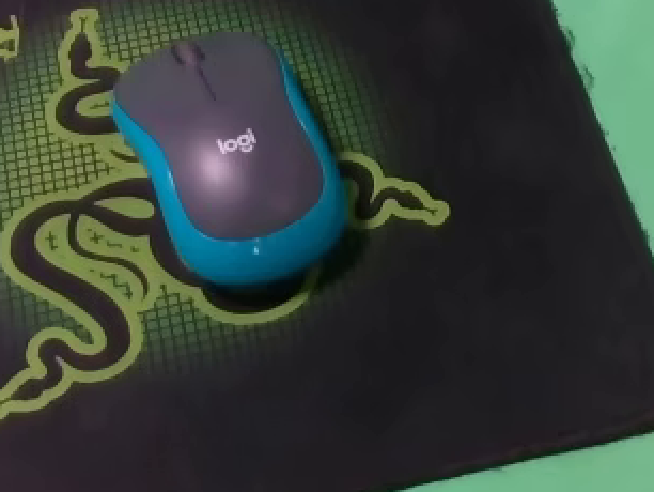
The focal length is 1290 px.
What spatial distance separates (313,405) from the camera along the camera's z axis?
361 mm

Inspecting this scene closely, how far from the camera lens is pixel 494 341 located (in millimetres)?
370

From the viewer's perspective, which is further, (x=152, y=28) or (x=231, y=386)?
(x=152, y=28)

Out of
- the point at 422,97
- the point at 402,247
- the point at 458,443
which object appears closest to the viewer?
the point at 458,443

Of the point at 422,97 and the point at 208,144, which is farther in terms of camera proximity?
the point at 422,97

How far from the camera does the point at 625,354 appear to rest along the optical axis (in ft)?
1.20

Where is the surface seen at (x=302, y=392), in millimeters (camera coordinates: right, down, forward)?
(-7, 41, 364)

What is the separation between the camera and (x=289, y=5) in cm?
43.3

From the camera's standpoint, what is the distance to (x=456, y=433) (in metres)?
0.36

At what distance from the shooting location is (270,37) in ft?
1.40

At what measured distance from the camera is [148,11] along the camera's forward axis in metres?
0.43

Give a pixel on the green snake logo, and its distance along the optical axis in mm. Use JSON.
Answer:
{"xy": [60, 279], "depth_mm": 385}

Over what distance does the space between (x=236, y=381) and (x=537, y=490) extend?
87 mm

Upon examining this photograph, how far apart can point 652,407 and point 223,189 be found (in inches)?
5.19

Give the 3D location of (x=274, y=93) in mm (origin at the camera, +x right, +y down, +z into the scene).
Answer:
(-15, -45, 379)

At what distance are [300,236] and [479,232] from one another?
5.8 cm

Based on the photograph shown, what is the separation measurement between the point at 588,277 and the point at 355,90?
0.314ft

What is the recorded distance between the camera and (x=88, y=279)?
38.4cm
